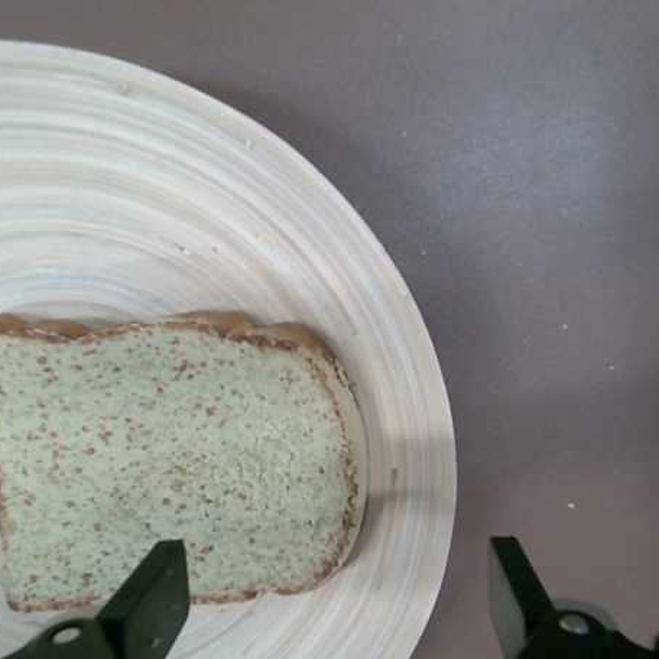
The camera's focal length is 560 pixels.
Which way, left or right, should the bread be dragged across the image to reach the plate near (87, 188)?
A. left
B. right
A. left
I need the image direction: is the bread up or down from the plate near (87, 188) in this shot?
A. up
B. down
B. down
